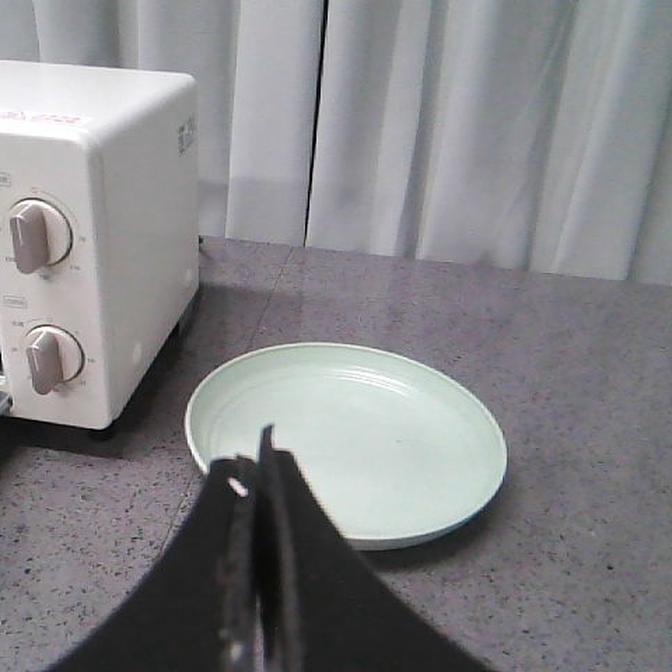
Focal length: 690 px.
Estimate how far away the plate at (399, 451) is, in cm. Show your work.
True size ≈ 19.2 cm
Edge pixels: (217, 369), (485, 503)
Apparent size = sqrt((485 - 217)^2 + (503 - 369)^2) = 300 px
Depth = focal length * true size / apparent size = 690 * 19.2 / 300 = 44.2 cm
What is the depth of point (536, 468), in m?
0.44
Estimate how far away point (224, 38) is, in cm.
70.7
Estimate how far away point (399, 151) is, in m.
0.69
